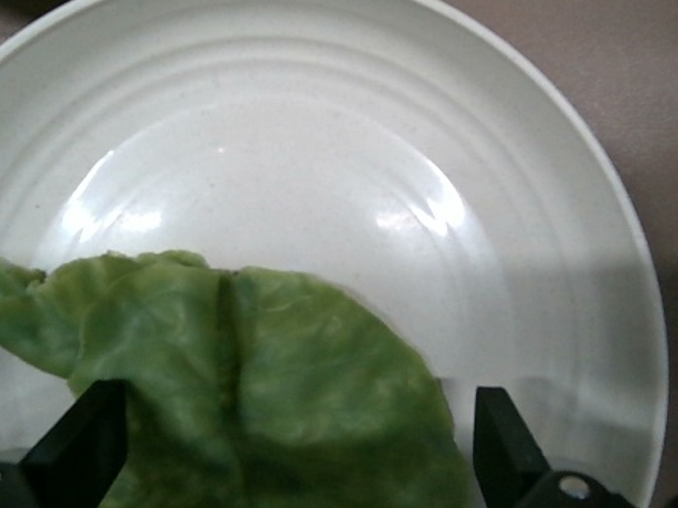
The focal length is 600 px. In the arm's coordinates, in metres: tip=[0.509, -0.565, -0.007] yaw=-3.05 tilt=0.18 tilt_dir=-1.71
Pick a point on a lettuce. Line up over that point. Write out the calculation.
Lettuce: pixel (291, 427)
Spot straight below the gripper: (301, 414)
Offset right in the picture ≈ -0.002 m
Offset up in the picture ≈ 0.002 m
Picture right, in the arm's axes = (cos(yaw), sin(yaw)) = (cos(-3.05), sin(-3.05)) = (-0.996, -0.091)
Picture up, in the arm's axes = (-sin(yaw), cos(yaw)) = (0.091, -0.996)
Move = offset right × picture right + offset up × picture up = -0.002 × (-0.996, -0.091) + 0.002 × (0.091, -0.996) = (0.002, -0.002) m
Goal = tip + move = (0.509, -0.565) + (0.002, -0.002) = (0.511, -0.567) m
Length of the move = √(0.002² + (-0.002)²) = 0.003 m
Lined up before the move (within 0.02 m)? 0.003 < 0.02, so yes
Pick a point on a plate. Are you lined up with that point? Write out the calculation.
Plate: pixel (277, 113)
Spot straight below the gripper: (301, 414)
Offset right in the picture ≈ -0.005 m
Offset up in the picture ≈ 0.083 m
Picture right, in the arm's axes = (cos(yaw), sin(yaw)) = (cos(-3.05), sin(-3.05)) = (-0.996, -0.091)
Picture up, in the arm's axes = (-sin(yaw), cos(yaw)) = (0.091, -0.996)
Move = offset right × picture right + offset up × picture up = -0.005 × (-0.996, -0.091) + 0.083 × (0.091, -0.996) = (0.013, -0.082) m
Goal = tip + move = (0.509, -0.565) + (0.013, -0.082) = (0.522, -0.647) m
Length of the move = √(0.013² + (-0.082)²) = 0.083 m
Lined up (within 0.02 m)? 0.083 ≥ 0.02, so no
